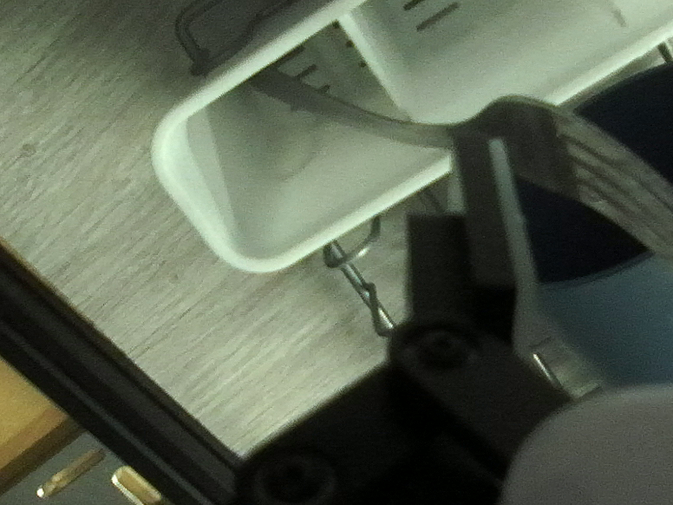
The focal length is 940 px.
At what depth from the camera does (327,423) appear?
0.344ft

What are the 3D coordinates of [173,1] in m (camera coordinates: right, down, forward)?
(-0.052, -0.081, 0.298)

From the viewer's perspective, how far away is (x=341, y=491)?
0.317ft

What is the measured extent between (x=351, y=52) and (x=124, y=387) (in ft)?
0.496

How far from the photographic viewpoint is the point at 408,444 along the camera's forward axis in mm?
102

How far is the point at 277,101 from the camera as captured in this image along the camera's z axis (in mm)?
300

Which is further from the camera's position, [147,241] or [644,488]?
[147,241]

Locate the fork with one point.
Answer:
[580,160]

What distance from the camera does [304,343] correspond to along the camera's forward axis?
346mm

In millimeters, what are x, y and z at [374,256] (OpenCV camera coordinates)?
(14, 1, 332)

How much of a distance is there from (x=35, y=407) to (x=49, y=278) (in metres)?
0.054

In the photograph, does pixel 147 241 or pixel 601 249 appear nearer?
pixel 601 249

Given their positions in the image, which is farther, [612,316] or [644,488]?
[612,316]

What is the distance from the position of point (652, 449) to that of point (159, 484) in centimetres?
31.8

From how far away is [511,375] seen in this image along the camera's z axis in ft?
0.334

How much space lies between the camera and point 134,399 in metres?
0.355

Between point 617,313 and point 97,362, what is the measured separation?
198mm

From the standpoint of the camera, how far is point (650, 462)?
0.075 meters
